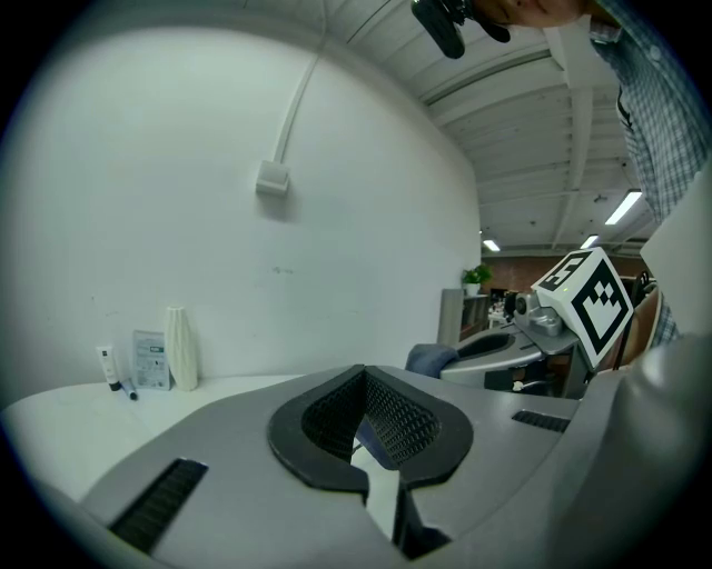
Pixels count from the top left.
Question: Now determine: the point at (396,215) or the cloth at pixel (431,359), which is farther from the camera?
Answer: Between the point at (396,215) and the cloth at pixel (431,359), the more distant from the lens is the point at (396,215).

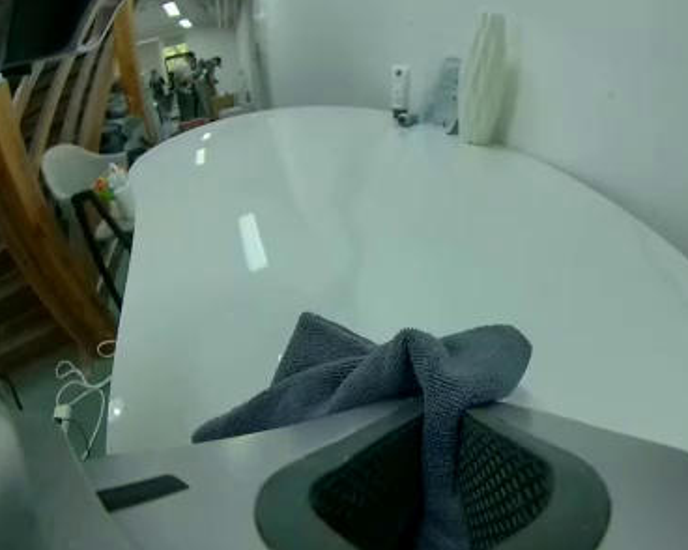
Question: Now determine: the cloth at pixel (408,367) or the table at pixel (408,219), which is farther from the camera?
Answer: Between the cloth at pixel (408,367) and the table at pixel (408,219), the more distant from the lens is the table.

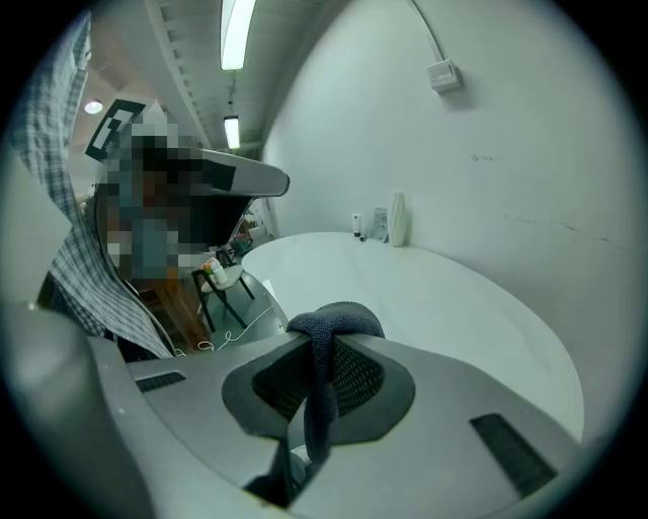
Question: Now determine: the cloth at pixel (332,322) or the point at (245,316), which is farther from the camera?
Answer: Between the cloth at pixel (332,322) and the point at (245,316), the more distant from the lens is the point at (245,316).

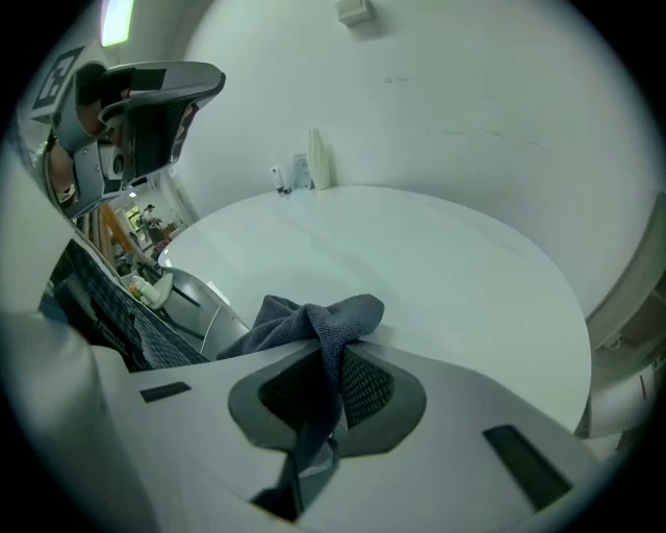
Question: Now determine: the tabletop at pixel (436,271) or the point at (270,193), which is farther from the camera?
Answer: Between the tabletop at pixel (436,271) and the point at (270,193), the more distant from the lens is the point at (270,193).

